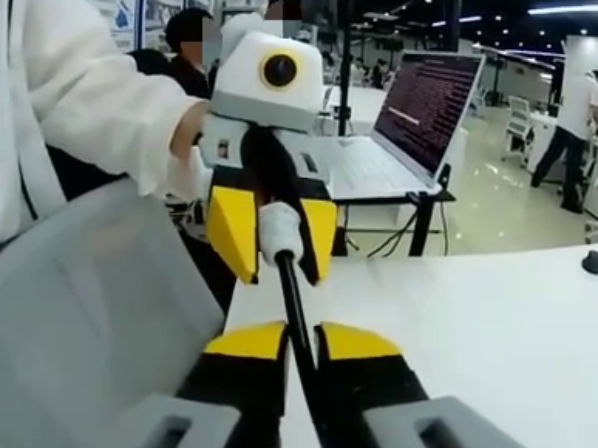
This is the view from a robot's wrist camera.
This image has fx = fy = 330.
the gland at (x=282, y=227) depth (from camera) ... 14.6 centimetres
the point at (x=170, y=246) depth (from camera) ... 39.5 centimetres
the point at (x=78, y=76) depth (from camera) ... 25.2 centimetres
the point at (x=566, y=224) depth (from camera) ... 232.4 centimetres
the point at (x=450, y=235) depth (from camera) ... 222.1 centimetres
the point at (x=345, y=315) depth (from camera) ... 47.5 centimetres
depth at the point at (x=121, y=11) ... 168.6 centimetres
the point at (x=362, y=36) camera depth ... 405.5 centimetres
